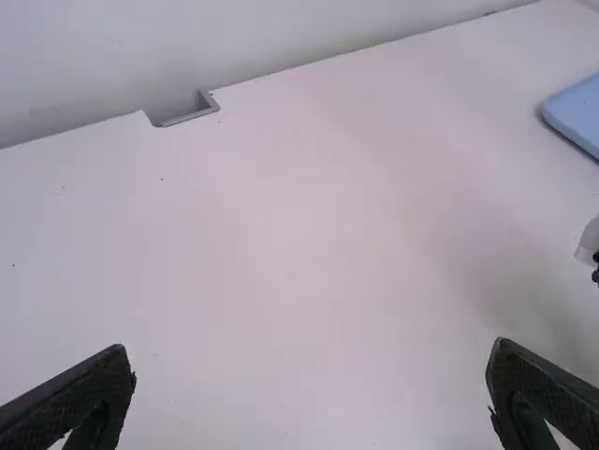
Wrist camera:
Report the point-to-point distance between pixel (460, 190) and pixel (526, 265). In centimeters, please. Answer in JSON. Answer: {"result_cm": 8.8}
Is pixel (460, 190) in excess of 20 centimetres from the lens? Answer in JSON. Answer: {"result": true}
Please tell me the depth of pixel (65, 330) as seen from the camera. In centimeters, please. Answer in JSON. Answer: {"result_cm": 22.1}
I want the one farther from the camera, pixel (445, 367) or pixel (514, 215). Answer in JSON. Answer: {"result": "pixel (514, 215)"}
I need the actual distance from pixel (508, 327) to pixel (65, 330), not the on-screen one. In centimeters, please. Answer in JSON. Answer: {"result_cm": 30.5}
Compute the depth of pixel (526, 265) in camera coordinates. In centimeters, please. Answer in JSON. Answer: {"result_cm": 31.0}
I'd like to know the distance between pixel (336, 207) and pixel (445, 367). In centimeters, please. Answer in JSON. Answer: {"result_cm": 14.6}
